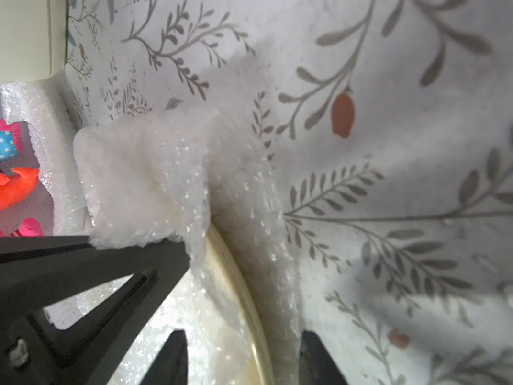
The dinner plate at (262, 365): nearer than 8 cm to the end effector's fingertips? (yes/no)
yes
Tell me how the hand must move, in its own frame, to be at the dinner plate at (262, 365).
0.7 cm right; 3.3 cm down; 1.8 cm forward
